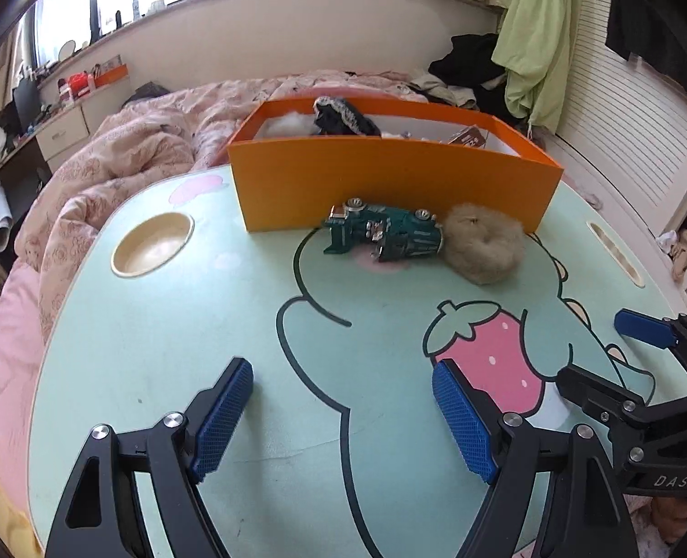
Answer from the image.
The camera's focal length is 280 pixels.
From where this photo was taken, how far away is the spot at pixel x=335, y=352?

12.9 cm

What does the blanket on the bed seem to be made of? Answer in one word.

Fabric

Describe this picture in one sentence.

Black gripper fingers with blue pads reach over a pale green cartoon-printed table on a bed, where a green toy car and a fluffy tan ring lie in front of an open orange box.

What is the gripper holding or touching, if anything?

The gripper doesn't appear to be holding anything.

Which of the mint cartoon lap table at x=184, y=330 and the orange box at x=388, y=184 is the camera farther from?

The orange box

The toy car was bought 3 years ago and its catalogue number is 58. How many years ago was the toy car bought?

The toy car was bought 3 years ago.

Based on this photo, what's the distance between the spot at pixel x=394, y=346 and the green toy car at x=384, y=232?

6.3 cm

